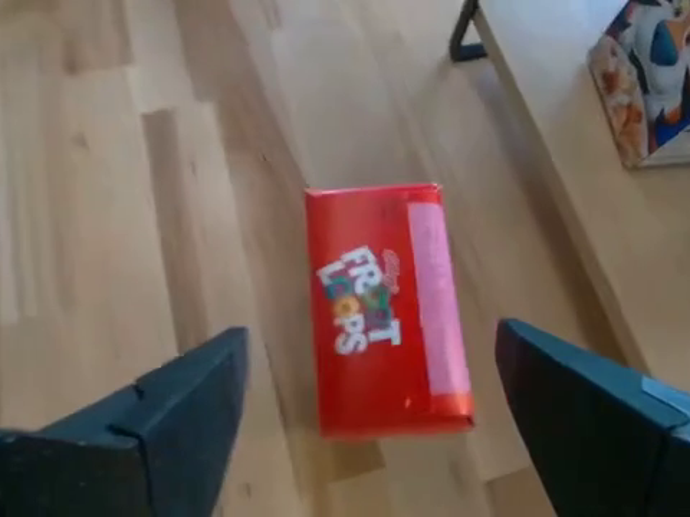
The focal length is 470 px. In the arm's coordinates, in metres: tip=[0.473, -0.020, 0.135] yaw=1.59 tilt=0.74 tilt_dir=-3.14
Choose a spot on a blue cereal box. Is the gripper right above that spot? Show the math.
Blue cereal box: pixel (687, 52)
Going straight down, the gripper lands at: (348, 395)
Error right in the image ≈ 0.136 m
Error up in the image ≈ 0.124 m
Image right, in the arm's axes = (cos(yaw), sin(yaw)) = (cos(1.59), sin(1.59)) = (-0.019, 1.000)
Image up, in the arm's axes = (-sin(yaw), cos(yaw)) = (-1.000, -0.019)
Move = error right × image right + error up × image up = 0.136 × (-0.019, 1.000) + 0.124 × (-1.000, -0.019) = (-0.127, 0.134) m
Goal = tip + move = (0.473, -0.020) + (-0.127, 0.134) = (0.346, 0.114) m
Length of the move = √((-0.127)² + 0.134²) = 0.185 m
Lined up (within 0.02 m)? 0.185 ≥ 0.02, so no
